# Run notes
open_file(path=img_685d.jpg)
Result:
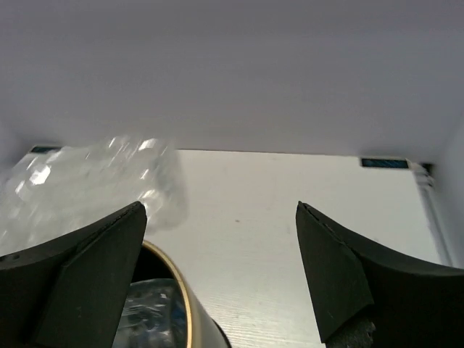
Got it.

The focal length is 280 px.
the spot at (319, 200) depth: 635 mm
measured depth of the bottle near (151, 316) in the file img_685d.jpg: 239 mm
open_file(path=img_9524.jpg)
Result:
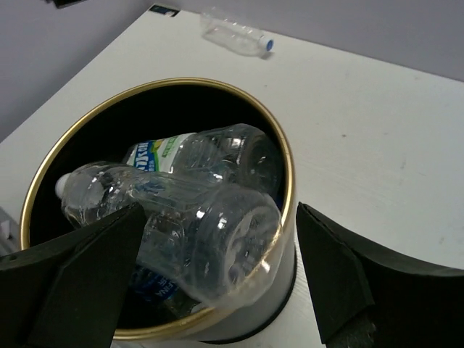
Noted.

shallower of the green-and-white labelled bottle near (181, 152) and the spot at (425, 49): The green-and-white labelled bottle near (181, 152)
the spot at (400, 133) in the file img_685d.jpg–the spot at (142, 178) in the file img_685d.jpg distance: 635 mm
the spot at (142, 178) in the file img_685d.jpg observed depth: 749 mm
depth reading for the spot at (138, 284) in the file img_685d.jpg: 265 mm
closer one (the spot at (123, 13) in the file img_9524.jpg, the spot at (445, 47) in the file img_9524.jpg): The spot at (445, 47) in the file img_9524.jpg
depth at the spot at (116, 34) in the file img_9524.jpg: 862 mm
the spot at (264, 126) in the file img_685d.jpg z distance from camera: 692 mm
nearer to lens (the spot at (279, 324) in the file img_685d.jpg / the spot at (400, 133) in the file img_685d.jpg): The spot at (279, 324) in the file img_685d.jpg
